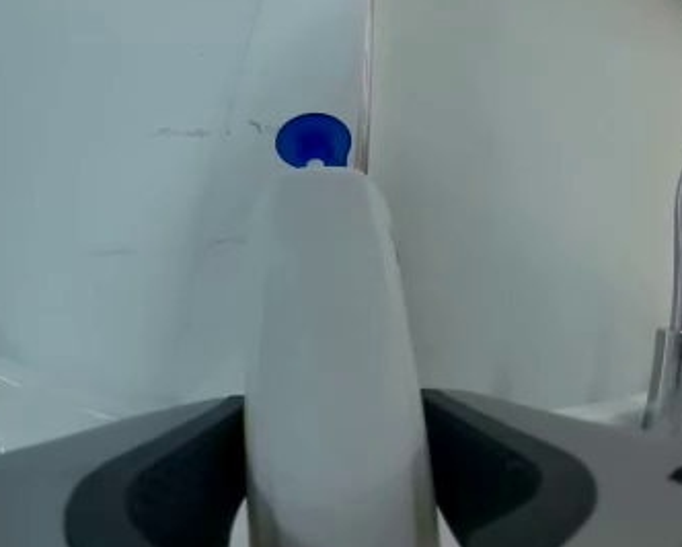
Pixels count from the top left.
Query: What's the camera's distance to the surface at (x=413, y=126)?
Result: Looks like 37.8cm.
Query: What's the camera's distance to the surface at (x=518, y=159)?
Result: Looks like 39.1cm.
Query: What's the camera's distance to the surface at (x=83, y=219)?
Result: Looks like 18.2cm.
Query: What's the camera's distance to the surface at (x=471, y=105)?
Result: Looks like 39.1cm.
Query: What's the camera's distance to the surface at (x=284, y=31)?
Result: Looks like 20.8cm.
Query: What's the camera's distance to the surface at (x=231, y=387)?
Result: Looks like 18.2cm.
